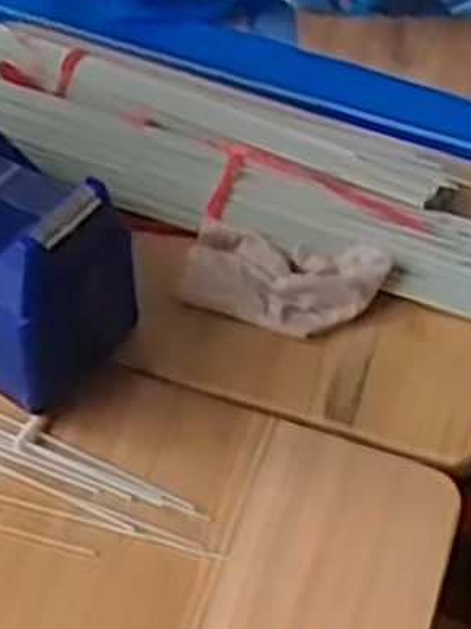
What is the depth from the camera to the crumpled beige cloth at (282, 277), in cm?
56.6
